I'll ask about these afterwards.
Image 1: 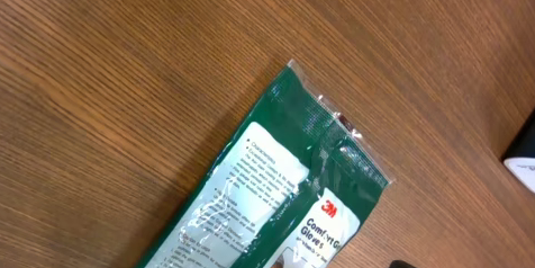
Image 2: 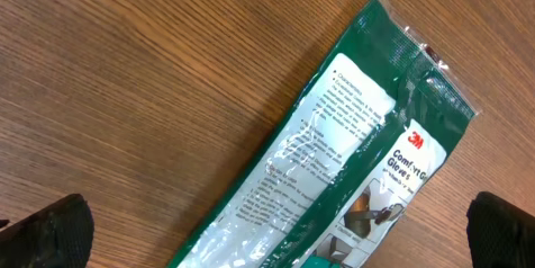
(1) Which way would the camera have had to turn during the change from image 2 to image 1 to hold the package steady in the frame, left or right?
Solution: left
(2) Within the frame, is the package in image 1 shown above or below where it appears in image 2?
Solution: below
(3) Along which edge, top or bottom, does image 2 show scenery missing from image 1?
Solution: bottom
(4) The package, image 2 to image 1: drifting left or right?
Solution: left
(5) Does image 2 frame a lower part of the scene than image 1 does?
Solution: yes
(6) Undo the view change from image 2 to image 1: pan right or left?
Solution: left
